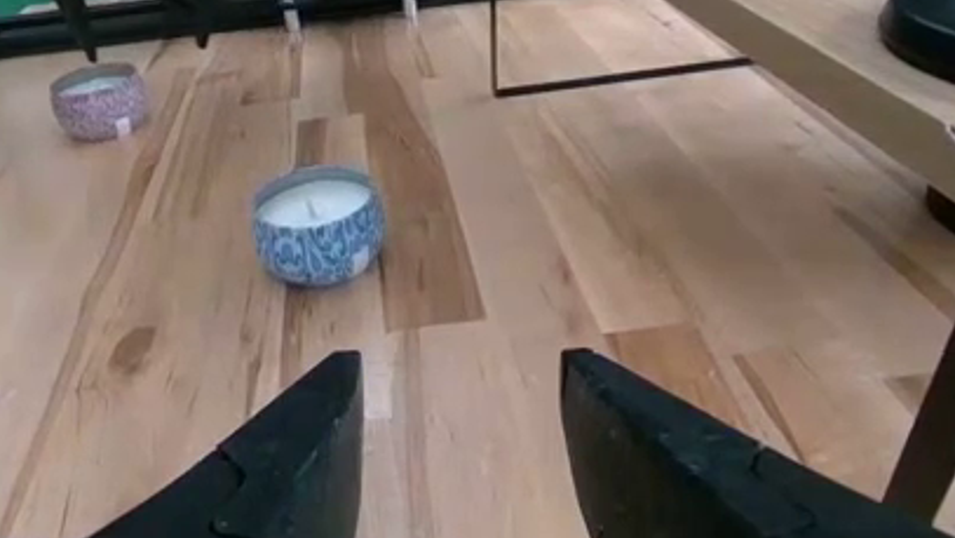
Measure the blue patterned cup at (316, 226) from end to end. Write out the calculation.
Real size ≈ 5.9 cm
Edges: (254, 226), (383, 226)
Size in the image = 383 - 254 = 129 px
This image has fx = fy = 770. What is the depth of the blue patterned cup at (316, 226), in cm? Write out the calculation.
Distance = focal length · real size / size in the image = 770 · 5.9 / 129 = 35.2 cm
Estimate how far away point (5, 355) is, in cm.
33.8
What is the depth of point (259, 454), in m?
0.073
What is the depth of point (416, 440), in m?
0.277
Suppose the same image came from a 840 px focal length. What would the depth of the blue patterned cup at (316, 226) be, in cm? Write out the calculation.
Distance = focal length · real size / size in the image = 840 · 5.9 / 129 = 38.4 cm
